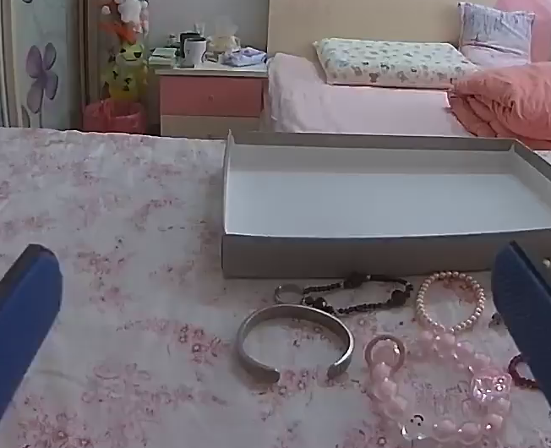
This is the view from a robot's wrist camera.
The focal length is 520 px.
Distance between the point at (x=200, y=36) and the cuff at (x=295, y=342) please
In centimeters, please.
212.0 cm.
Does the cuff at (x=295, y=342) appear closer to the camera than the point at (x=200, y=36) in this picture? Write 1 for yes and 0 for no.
1
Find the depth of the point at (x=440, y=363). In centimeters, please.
28.9 cm.
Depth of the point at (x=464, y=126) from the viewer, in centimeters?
161.3 cm.
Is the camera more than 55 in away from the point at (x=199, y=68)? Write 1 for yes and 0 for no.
1
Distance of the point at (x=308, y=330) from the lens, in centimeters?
31.6 cm.
